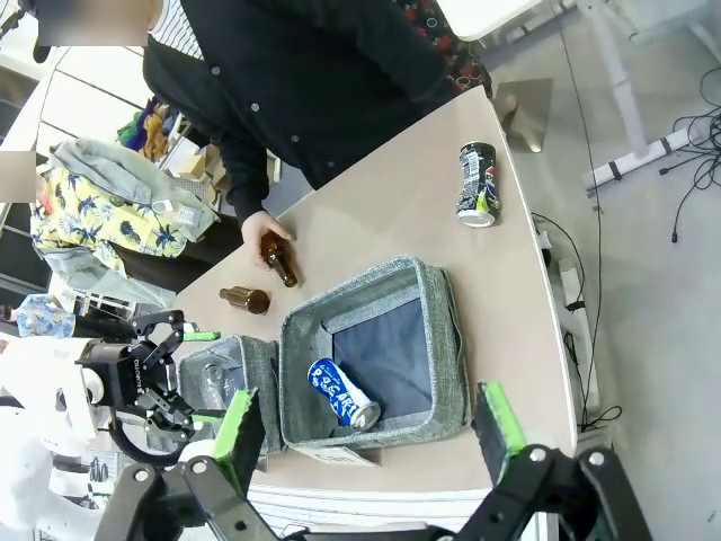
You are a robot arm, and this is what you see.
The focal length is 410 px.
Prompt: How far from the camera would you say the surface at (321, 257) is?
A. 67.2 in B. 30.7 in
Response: B

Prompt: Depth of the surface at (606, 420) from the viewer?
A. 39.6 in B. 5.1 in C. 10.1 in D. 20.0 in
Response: A

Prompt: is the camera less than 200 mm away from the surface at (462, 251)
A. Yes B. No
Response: B

